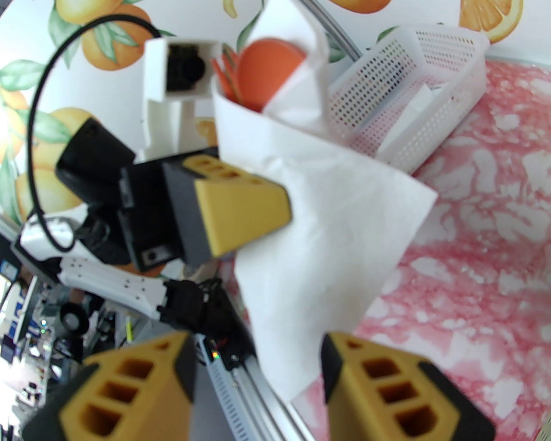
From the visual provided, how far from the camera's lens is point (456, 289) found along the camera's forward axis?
0.261 m

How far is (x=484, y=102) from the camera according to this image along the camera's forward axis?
33.5 cm

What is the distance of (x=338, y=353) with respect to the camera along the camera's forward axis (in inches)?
2.84

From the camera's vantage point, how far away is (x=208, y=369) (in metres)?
0.494

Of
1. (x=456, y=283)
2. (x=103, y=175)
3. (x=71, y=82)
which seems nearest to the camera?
(x=103, y=175)

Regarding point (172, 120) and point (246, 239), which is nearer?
point (246, 239)

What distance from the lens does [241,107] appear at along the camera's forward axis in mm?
121

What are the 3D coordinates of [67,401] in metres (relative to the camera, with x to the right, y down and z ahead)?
(-0.043, 0.044, 0.040)

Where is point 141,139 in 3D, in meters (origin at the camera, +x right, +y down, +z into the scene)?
(-0.291, -0.169, 0.655)

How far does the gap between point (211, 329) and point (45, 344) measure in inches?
165.78

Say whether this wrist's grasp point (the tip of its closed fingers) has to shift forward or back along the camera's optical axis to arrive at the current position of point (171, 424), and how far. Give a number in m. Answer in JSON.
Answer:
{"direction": "back", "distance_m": 0.031}

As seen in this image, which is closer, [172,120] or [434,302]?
[172,120]

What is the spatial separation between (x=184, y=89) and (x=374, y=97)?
0.489m

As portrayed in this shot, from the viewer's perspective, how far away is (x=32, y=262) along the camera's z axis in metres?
0.333

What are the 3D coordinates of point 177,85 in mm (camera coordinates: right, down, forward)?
(-48, -72, 154)

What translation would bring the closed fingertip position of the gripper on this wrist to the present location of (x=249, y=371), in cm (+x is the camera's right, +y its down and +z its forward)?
(-1.7, 22.5, 33.4)

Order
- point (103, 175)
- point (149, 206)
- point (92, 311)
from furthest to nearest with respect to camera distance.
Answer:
point (92, 311) → point (103, 175) → point (149, 206)

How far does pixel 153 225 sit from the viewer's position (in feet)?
0.530

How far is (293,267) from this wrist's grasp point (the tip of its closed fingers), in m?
0.041

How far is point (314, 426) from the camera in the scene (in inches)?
11.18

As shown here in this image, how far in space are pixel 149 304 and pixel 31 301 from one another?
65.9cm

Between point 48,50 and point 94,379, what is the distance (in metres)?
0.768

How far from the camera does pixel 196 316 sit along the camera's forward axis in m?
0.450

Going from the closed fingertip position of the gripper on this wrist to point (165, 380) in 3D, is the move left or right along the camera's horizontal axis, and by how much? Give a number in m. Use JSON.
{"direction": "left", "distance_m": 0.026}

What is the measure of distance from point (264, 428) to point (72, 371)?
9.424 ft

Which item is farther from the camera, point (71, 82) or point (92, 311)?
point (92, 311)
